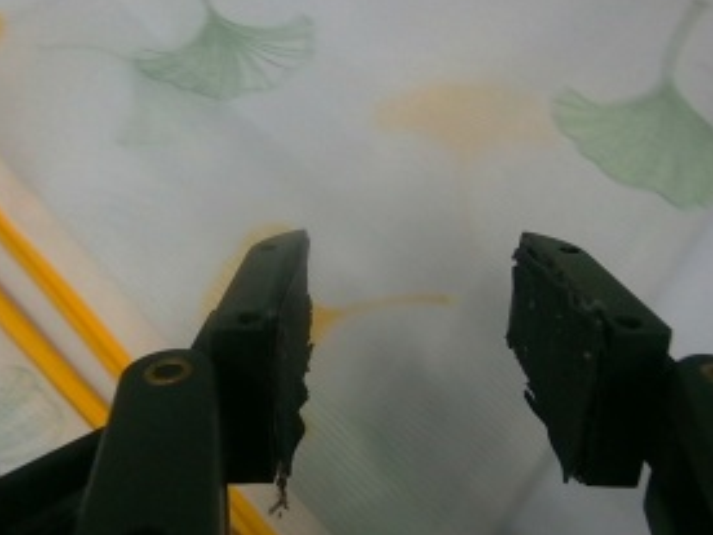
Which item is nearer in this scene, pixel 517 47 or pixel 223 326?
pixel 223 326

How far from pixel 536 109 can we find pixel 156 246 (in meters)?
0.122

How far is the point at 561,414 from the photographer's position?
84 millimetres

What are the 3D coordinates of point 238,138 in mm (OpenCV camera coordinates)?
(-36, -39, 169)

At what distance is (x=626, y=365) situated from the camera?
2.87 inches

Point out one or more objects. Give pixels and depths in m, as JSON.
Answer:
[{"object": "bag", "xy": [430, 109], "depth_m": 0.173}]

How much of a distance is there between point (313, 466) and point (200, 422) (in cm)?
8.2

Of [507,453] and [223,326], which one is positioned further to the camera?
[507,453]

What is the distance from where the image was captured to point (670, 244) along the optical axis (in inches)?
6.33

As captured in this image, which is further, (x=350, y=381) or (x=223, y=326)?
(x=350, y=381)

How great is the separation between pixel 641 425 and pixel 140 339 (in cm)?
11.9

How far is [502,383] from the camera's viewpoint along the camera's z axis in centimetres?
14.7

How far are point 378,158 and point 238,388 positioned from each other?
10.6 cm

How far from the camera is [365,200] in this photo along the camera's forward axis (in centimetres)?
16.3

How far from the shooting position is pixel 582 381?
0.077m

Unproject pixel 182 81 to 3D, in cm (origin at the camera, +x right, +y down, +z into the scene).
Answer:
(-5.5, -5.9, 17.5)

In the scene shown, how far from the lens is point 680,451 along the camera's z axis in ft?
0.220

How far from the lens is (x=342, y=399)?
0.468 feet
